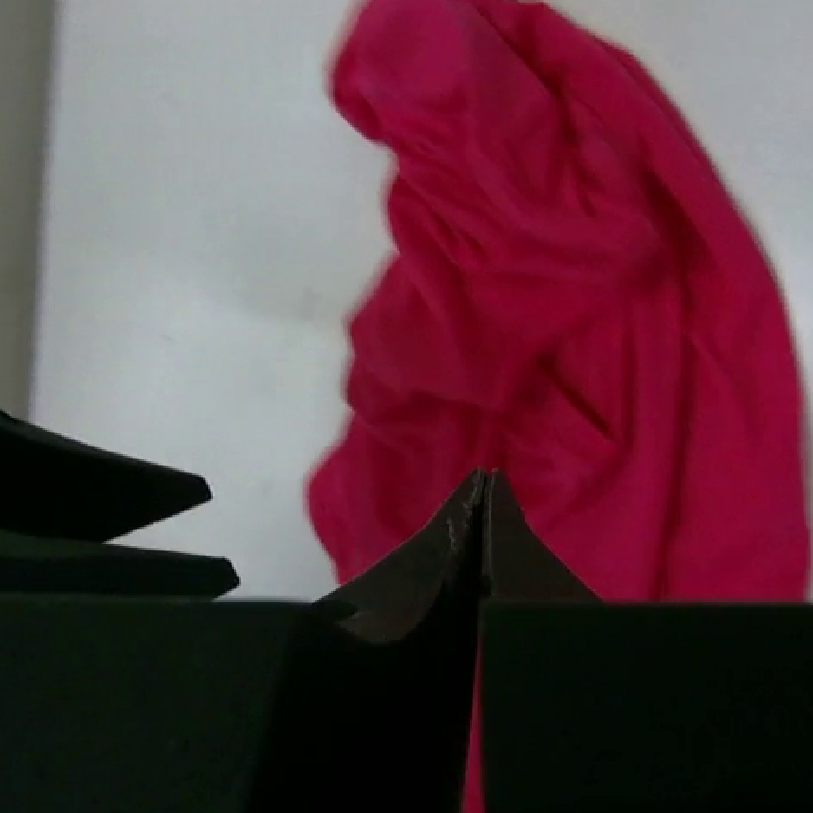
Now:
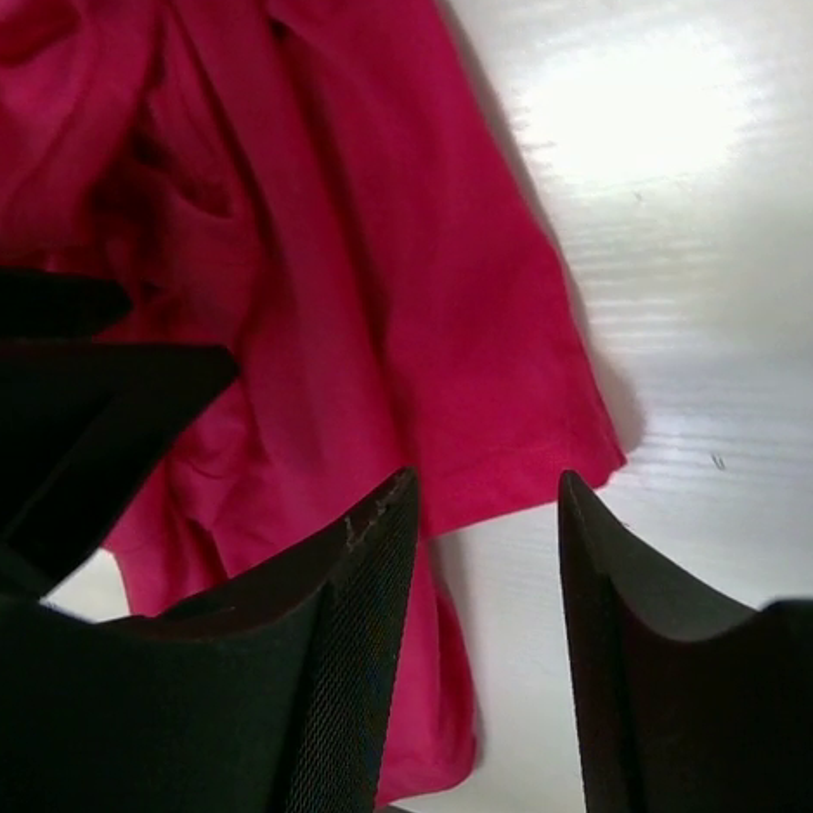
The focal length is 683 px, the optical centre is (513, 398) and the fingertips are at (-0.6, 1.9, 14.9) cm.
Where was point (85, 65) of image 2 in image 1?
[538, 301]
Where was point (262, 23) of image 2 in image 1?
[682, 341]
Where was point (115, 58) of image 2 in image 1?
[559, 306]
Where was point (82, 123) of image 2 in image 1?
[520, 334]
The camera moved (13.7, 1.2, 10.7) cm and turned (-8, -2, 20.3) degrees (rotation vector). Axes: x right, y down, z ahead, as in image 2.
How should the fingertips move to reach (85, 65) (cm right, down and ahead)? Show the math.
In image 1: (538, 301)
Lens distortion: small
With the camera's turn undone = (538, 301) rotated by (8, 2, -20.3) degrees = (509, 196)
Shift in x = 509 − 85 = 424 px
Pixels from centre = 509 − 513 = -4 px
Depth = (focal length × move right − pixels from centre × move ahead) ÷ shift = (683 × 13.7 − (-4) × 10.7) ÷ 424 = (9357.1 − (-42.8)) ÷ 424 = 9399.9 ÷ 424 = 22.2 cm
Right of the camera ≈ -14.1 cm
Down from the camera ≈ -11.0 cm
Offset = (right, down, depth) − fingertips = (-14.1, -11.0, 22.2) − (-0.6, 1.9, 14.9) = (-13.5, -12.9, 7.3) cm
Between the fingers? no
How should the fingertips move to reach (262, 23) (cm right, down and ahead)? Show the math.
In image 1: (682, 341)
Lens distortion: small
With the camera's turn undone = (682, 341) rotated by (8, 2, -20.3) degrees = (664, 182)
Shift in x = 664 − 262 = 402 px
Pixels from centre = 664 − 513 = 151 px
Depth = (focal length × move right − pixels from centre × move ahead) ÷ shift = (683 × 13.7 − 151 × 10.7) ÷ 402 = (9357.1 − 1615.7) ÷ 402 = 7741.4 ÷ 402 = 19.3 cm
Right of the camera ≈ -7.2 cm
Down from the camera ≈ -10.8 cm
Offset = (right, down, depth) − fingertips = (-7.2, -10.8, 19.3) − (-0.6, 1.9, 14.9) = (-6.6, -12.7, 4.4) cm
Between the fingers? no
